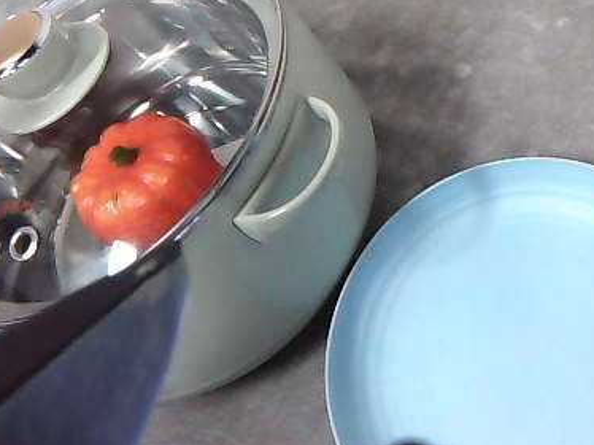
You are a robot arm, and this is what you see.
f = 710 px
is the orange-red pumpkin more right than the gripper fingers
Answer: No
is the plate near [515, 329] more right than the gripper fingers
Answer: Yes
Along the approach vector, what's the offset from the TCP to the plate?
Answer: About 19.0 cm
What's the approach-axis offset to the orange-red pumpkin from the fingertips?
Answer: About 23.7 cm
